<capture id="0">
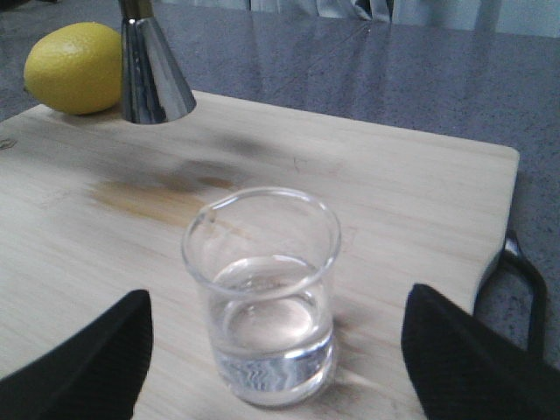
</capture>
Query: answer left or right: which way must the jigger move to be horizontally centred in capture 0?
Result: right
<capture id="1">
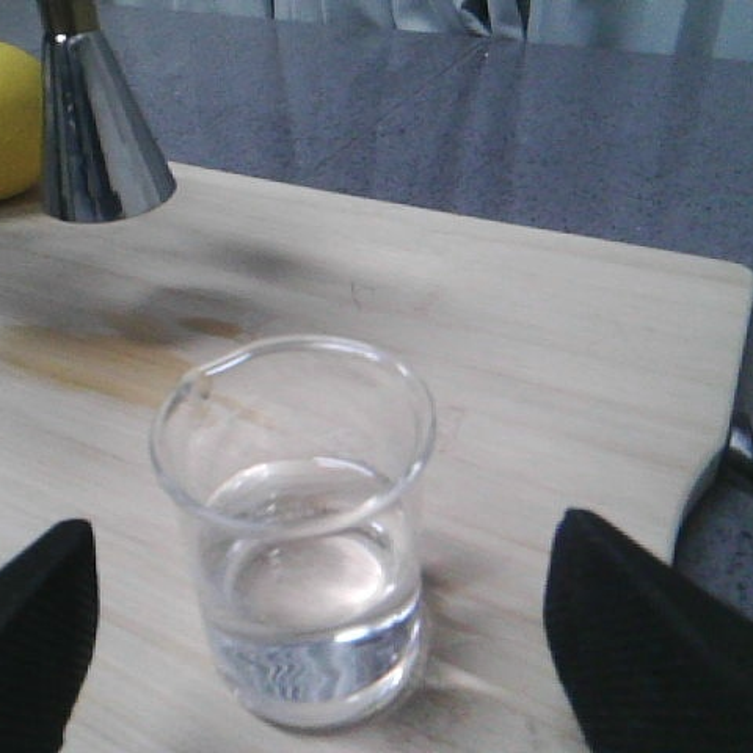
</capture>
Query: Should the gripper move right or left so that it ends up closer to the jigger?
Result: left
